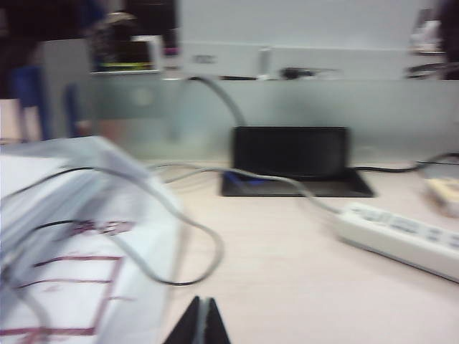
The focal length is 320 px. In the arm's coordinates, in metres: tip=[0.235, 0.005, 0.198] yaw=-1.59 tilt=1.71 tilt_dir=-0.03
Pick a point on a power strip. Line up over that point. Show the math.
Power strip: at (427, 247)
Spot straight below the gripper: below the picture
Error right in the picture ≈ 0.216 m
Error up in the picture ≈ 0.235 m
Picture right, in the arm's axes = (cos(yaw), sin(yaw)) = (cos(-1.59), sin(-1.59)) = (-0.019, -1.000)
Picture up, in the arm's axes = (-sin(yaw), cos(yaw)) = (1.000, -0.019)
Move = error right × picture right + error up × picture up = 0.216 × (-0.019, -1.000) + 0.235 × (1.000, -0.019) = (0.231, -0.220) m
Target = tip + move = (0.235, 0.005) + (0.231, -0.220) = (0.466, -0.215) m
Length of the move = √(0.231² + (-0.220)²) = 0.319 m
Lined up before the move (within 0.02 m)? 0.319 ≥ 0.02, so no
